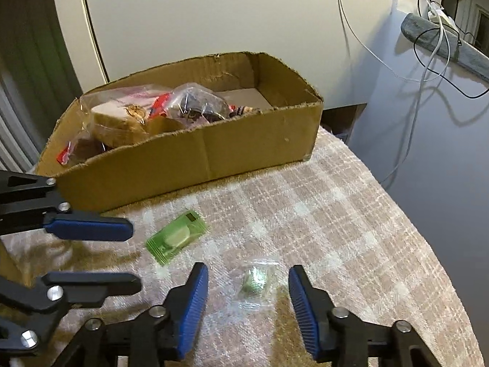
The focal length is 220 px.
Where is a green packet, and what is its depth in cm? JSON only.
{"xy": [189, 227], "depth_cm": 16.2}
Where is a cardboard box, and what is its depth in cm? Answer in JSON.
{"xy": [279, 135], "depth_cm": 16.6}
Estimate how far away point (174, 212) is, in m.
0.174
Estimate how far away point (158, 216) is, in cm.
17.2
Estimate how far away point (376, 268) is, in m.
0.142
